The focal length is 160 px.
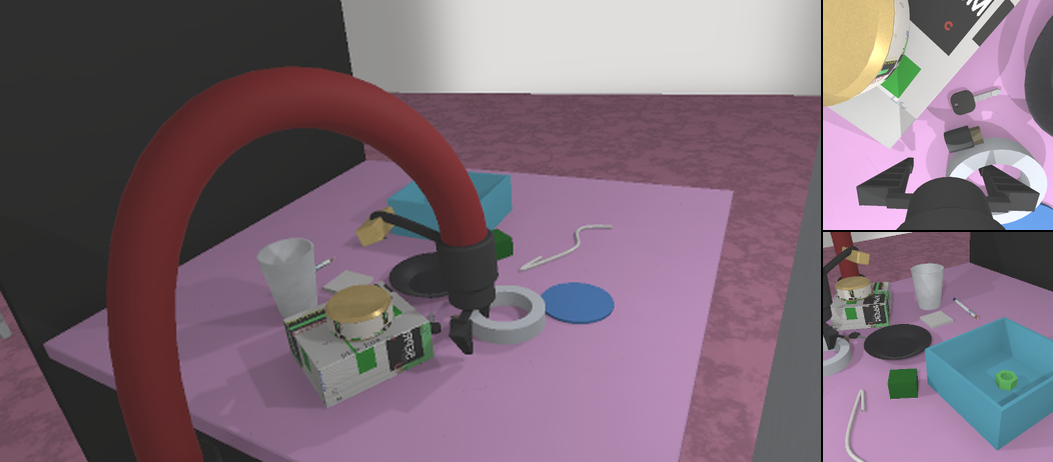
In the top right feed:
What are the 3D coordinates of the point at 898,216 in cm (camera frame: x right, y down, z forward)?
(-5.7, 15.0, 23.0)

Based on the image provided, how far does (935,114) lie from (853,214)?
7.99 inches

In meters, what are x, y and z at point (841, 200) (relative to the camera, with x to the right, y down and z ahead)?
(-0.137, 0.121, 0.223)

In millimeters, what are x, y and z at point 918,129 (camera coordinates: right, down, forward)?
(-22, 17, 176)

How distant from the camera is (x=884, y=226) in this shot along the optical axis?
240 mm

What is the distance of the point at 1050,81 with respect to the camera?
145mm

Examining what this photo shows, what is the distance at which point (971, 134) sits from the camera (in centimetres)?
15.9

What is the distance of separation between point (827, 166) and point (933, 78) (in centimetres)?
19.4

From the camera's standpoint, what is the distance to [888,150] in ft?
0.62

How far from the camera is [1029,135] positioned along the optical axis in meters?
0.17

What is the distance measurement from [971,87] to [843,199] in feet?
0.76

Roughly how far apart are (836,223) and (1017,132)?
29.5 centimetres

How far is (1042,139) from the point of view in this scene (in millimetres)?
173

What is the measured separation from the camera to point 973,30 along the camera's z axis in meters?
0.09

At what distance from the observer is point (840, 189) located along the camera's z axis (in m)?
0.21

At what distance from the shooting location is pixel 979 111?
0.16 metres
